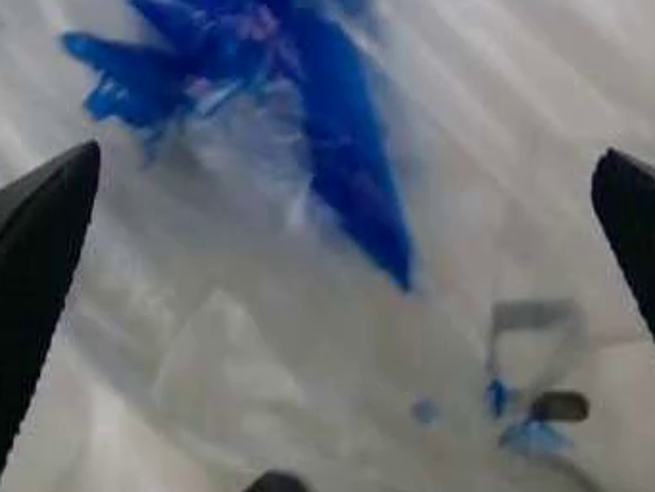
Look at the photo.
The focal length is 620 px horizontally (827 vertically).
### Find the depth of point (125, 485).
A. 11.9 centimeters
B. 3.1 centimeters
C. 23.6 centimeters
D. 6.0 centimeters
C

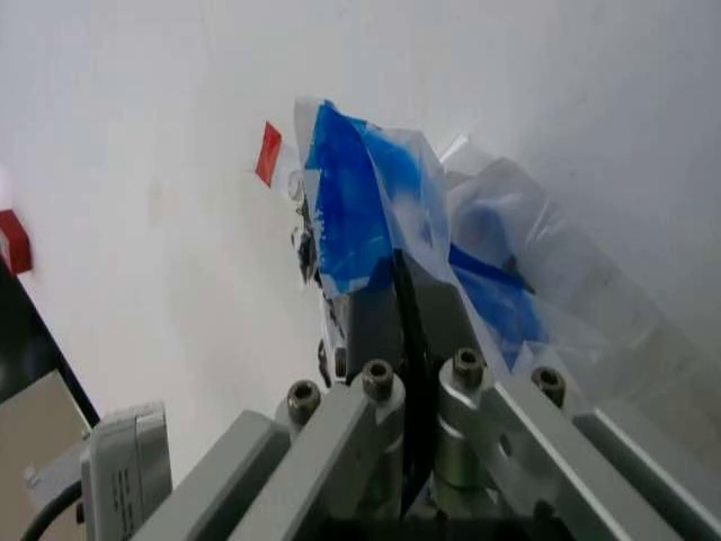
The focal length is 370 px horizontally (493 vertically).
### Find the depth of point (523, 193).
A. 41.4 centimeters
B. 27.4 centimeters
B

